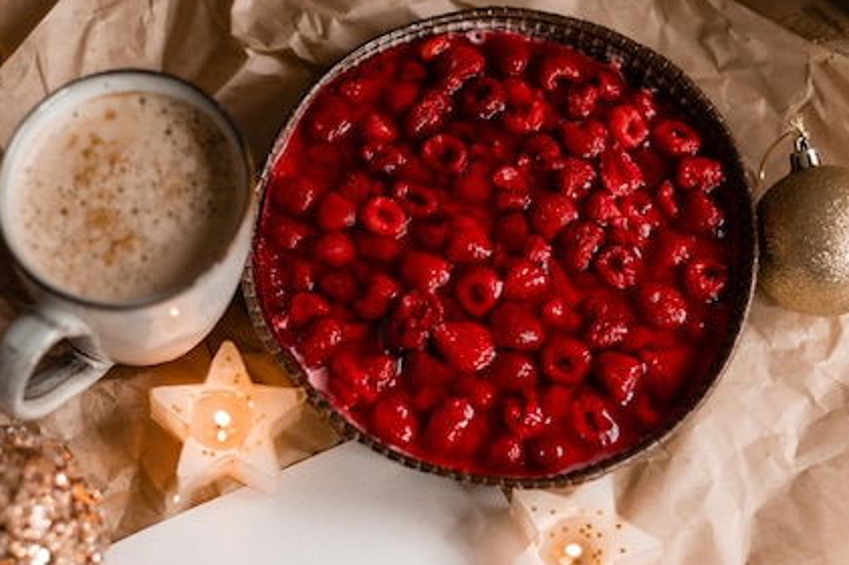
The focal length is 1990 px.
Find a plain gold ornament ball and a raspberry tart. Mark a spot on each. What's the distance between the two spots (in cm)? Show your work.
Plain gold ornament ball: pixel (825, 237), depth ≈ 91.5 cm
Raspberry tart: pixel (505, 247), depth ≈ 91.9 cm
Offset in the image plane ≈ 14.7 cm
Depth offset = 91.9 - 91.5 = 0.4 cm
Straight-line distance = √(offset in the image plane² + depth offset²) = √(14.7² + 0.4²) = 14.7 cm
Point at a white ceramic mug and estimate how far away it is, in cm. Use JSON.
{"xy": [115, 235], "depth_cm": 84.0}
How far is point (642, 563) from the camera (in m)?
0.93
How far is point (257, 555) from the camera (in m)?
0.94
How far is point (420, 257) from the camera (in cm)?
90.9
